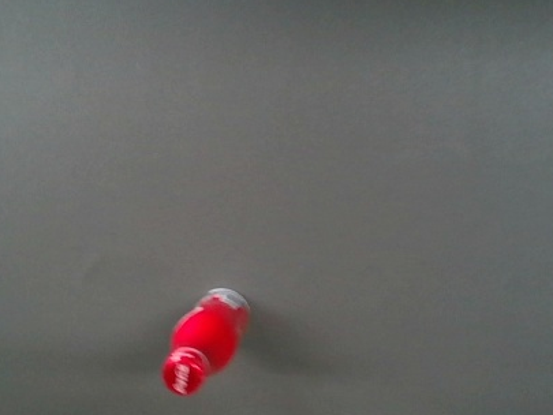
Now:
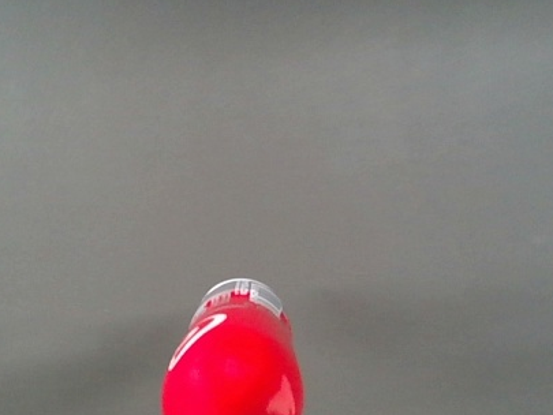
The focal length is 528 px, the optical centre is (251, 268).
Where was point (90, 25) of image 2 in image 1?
[206, 21]
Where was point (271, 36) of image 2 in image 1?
[356, 39]
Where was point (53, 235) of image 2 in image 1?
[156, 190]
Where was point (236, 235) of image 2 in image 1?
[305, 208]
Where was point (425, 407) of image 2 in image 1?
[455, 385]
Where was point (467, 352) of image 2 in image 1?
[503, 342]
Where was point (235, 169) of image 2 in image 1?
[311, 152]
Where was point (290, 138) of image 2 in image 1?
[362, 129]
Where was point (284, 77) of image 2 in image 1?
[364, 75]
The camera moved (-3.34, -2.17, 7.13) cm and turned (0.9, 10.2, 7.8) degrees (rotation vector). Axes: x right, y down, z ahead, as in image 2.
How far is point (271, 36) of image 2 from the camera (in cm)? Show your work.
In image 1: (356, 39)
Lens distortion: small
Corrected for the turn = (356, 39) rotated by (-0.9, -10.2, -7.8) degrees = (230, 46)
Disparity in x = 230 - 271 = -41 px
Pixels from centre = 230 - 251 = -21 px
Depth = (focal length * move right - pixels from centre * move ahead) / disparity = (528 * (-3.34) - (-21) * 7.13) / (-41) = (-1763.52 - (-149.73)) / (-41) = -1613.79 / (-41) = 39.4 cm
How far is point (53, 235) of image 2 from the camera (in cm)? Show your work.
In image 1: (156, 190)
Lens distortion: small
Corrected for the turn = (156, 190) rotated by (-0.9, -10.2, -7.8) degrees = (45, 216)
Disparity in y = 216 - 235 = -19 px
Pixels from centre = 216 - 268 = -52 px
Depth = (focal length * move down - pixels from centre * move ahead) / disparity = (528 * (-2.17) - (-52) * 7.13) / (-19) = (-1145.76 - (-370.76)) / (-19) = -775 / (-19) = 40.8 cm
